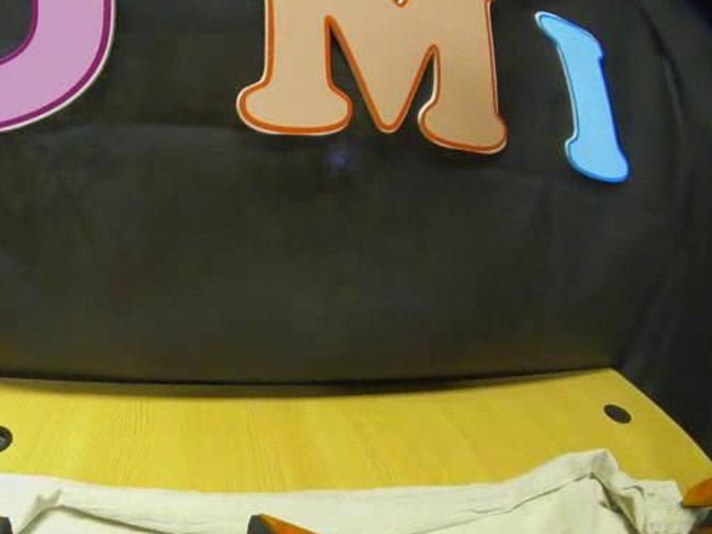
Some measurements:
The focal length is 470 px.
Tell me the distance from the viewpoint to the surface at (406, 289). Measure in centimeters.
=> about 50.8 centimeters
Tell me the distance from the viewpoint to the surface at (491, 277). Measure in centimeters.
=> about 54.1 centimeters
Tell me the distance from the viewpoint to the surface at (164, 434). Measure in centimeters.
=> about 40.8 centimeters
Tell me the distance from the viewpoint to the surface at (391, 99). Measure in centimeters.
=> about 41.8 centimeters
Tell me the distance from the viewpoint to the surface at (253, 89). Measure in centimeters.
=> about 37.1 centimeters
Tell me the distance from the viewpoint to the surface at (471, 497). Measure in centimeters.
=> about 38.4 centimeters
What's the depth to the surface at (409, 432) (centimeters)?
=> about 49.5 centimeters
